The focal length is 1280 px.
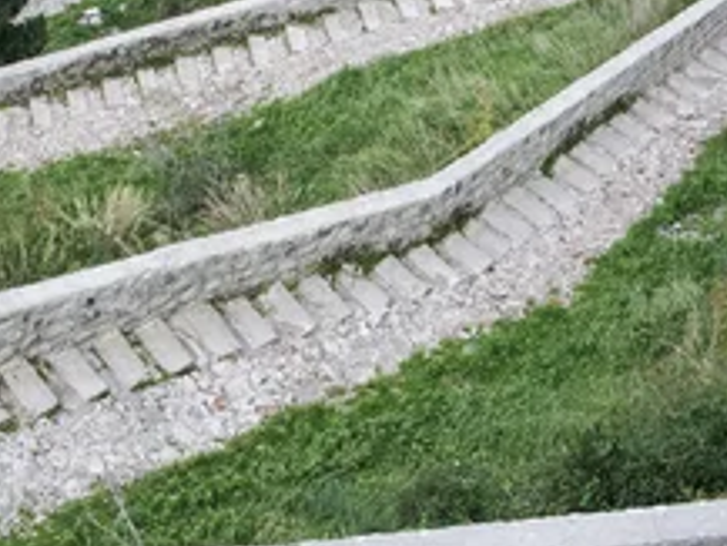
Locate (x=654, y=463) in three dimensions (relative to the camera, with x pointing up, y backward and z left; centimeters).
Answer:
(-101, -697, -154)

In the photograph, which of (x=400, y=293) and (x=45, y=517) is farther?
(x=400, y=293)

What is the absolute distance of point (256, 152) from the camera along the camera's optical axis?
11.4 metres

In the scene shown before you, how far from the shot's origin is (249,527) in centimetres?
751

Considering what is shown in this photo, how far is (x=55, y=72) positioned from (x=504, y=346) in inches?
240

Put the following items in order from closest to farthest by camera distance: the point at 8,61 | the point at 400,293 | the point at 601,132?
the point at 400,293 < the point at 601,132 < the point at 8,61

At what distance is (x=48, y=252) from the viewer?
974cm

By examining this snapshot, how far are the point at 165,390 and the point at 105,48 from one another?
5.39 m

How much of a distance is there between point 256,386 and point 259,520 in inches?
54.6

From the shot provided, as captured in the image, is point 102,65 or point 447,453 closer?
point 447,453

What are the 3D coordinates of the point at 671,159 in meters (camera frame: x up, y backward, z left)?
(0.96, -11.01, -2.57)

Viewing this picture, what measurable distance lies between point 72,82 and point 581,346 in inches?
254

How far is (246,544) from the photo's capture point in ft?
24.3

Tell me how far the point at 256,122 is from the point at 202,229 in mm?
2021

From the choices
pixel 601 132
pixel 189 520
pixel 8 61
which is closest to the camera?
pixel 189 520

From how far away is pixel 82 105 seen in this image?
41.9 ft

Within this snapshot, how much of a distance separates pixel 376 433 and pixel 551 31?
5944mm

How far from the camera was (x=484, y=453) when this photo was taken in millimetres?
8069

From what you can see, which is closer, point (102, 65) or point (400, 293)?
point (400, 293)

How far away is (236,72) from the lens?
510 inches

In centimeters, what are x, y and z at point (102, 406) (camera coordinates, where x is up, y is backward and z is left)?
(-90, -848, 175)

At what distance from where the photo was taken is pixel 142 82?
1299cm

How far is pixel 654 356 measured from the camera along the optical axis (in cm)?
880
